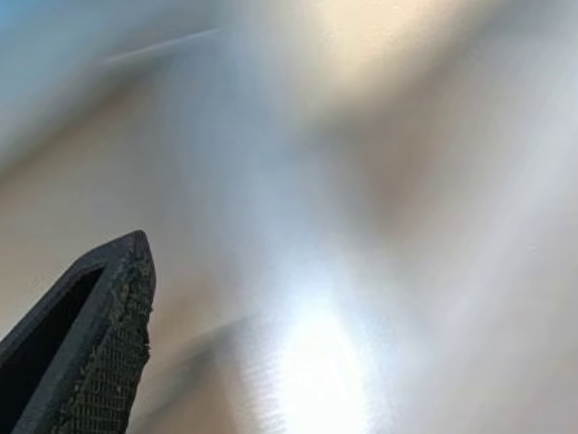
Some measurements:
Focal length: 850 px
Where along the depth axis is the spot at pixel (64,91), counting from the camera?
That's 19.1 in.

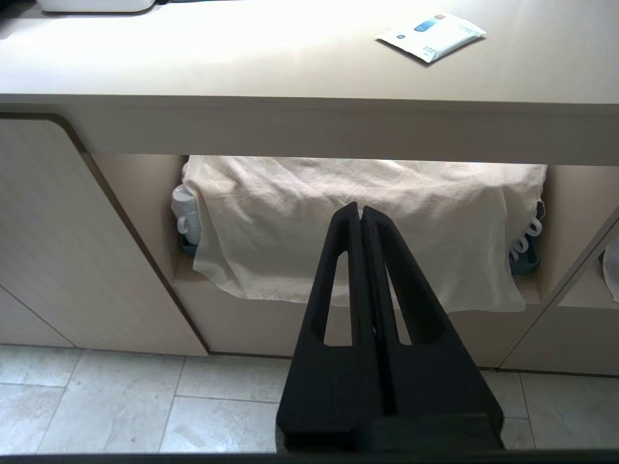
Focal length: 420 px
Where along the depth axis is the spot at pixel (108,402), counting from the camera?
That's 47.0 in.

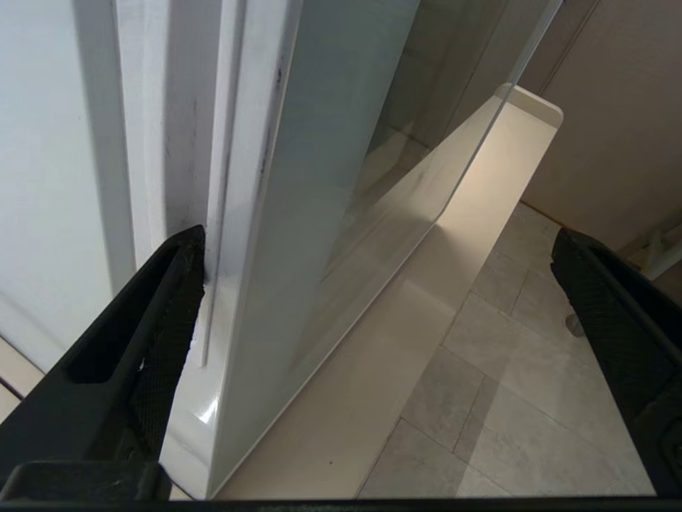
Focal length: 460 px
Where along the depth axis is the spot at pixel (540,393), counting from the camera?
That's 62.8 in.

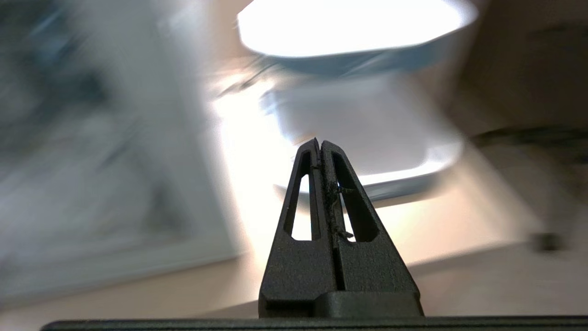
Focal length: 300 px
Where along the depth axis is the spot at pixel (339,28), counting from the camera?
That's 19.1 in.

